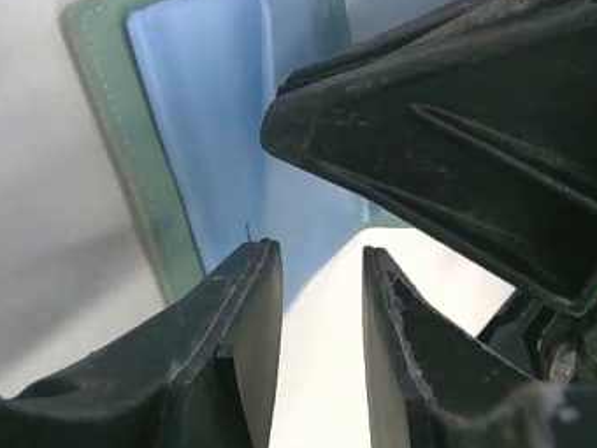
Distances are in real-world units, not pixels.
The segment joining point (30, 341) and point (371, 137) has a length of 4 in.
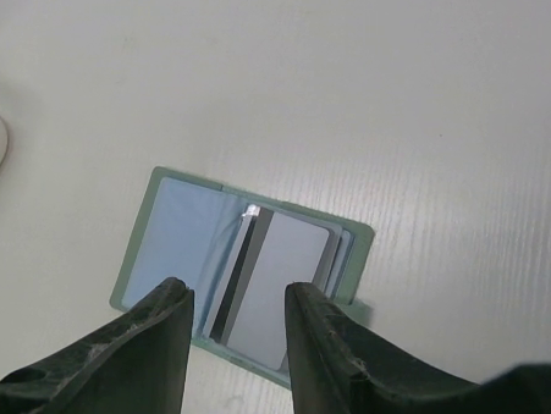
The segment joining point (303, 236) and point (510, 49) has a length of 6 in.
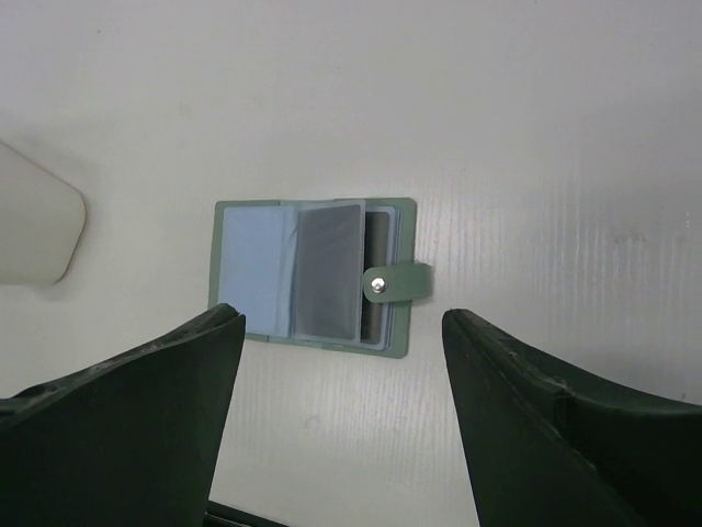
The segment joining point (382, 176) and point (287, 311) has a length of 4 in.
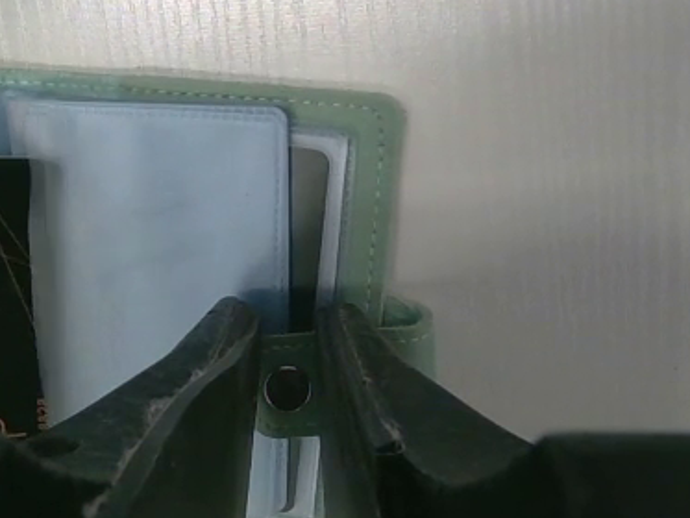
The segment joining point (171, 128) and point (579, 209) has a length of 3 in.
